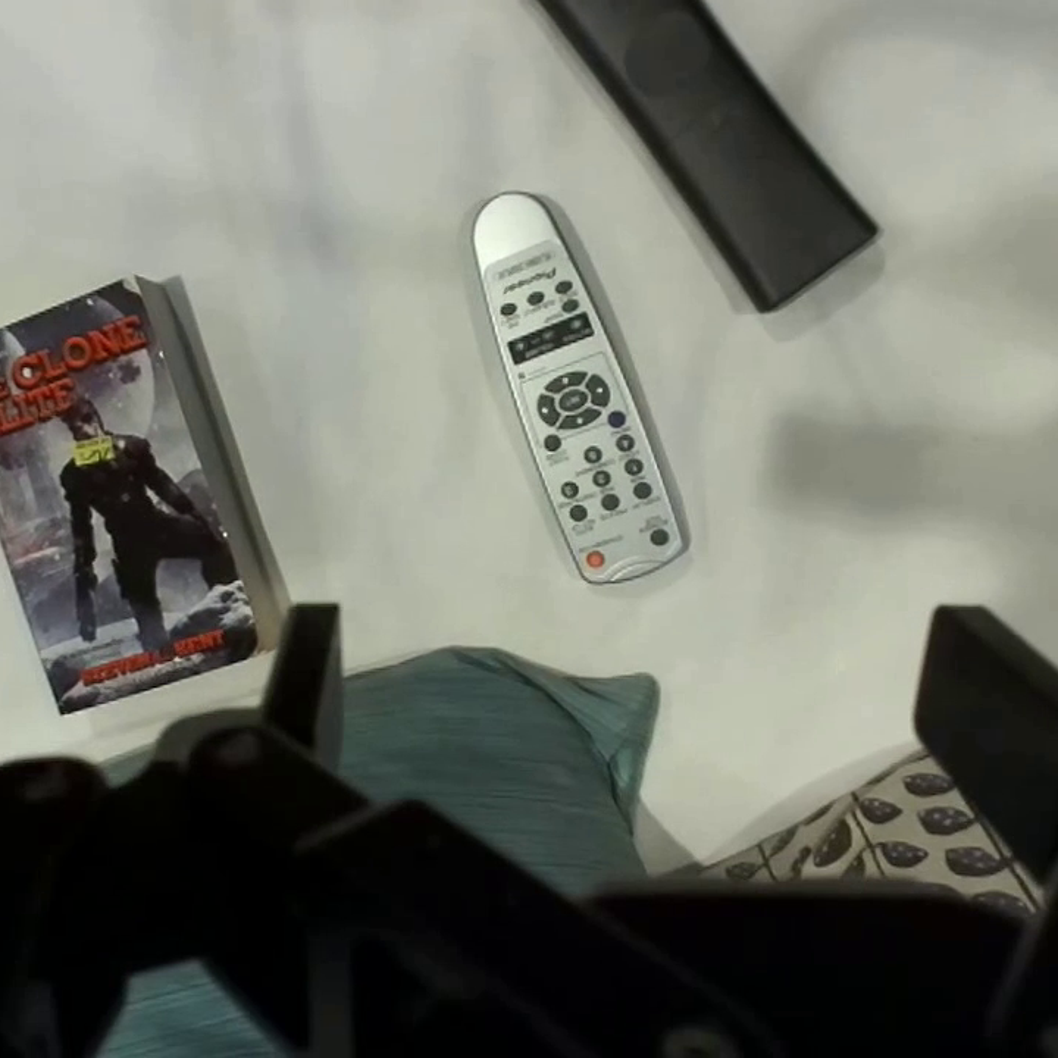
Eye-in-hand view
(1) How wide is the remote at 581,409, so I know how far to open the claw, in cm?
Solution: 4.6 cm, roughly.
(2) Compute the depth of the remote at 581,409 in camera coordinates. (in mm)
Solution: The camera is 453 mm from the remote at 581,409.
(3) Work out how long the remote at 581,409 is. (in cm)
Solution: It measures roughly 17.0 cm.
